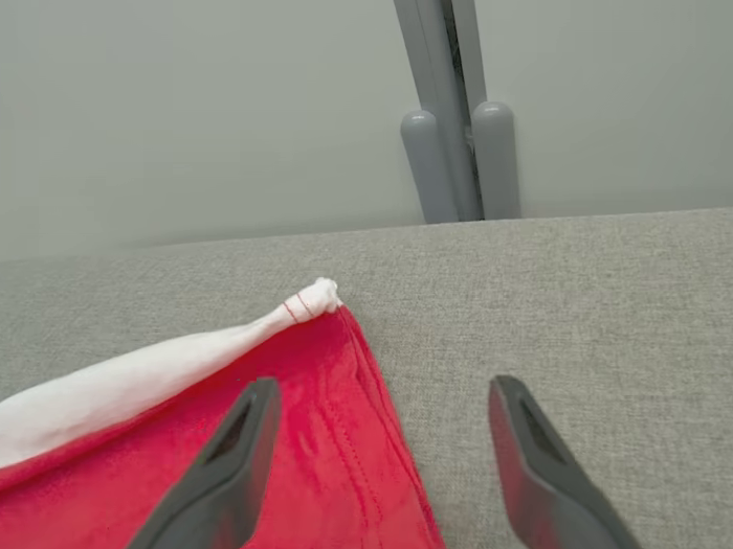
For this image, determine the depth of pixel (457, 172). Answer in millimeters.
approximately 563 mm
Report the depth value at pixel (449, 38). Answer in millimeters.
approximately 479 mm
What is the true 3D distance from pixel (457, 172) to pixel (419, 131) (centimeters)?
approximately 6.0 cm
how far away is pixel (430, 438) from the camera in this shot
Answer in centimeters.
approximately 15.7 cm
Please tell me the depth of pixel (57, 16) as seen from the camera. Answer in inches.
approximately 21.3 in
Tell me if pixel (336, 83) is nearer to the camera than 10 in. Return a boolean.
false
